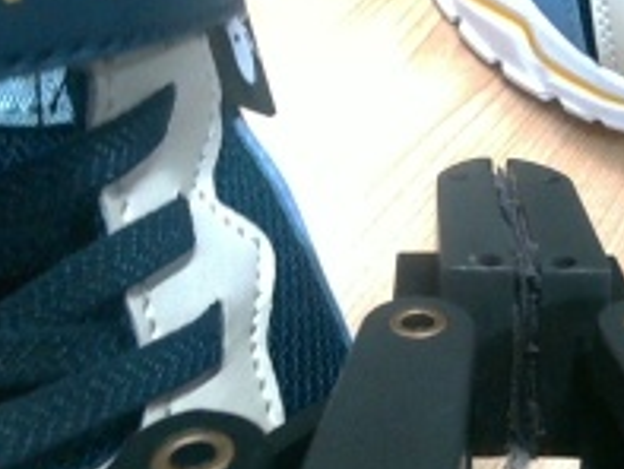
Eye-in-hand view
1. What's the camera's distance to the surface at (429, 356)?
6.8 centimeters
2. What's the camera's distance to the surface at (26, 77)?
7.4 centimeters
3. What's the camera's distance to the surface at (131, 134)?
8.4 centimeters
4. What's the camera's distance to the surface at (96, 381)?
8.0 centimeters
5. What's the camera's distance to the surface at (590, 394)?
7.7 centimeters
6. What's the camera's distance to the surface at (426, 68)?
19.2 centimeters
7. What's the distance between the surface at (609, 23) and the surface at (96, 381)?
14.7 centimeters
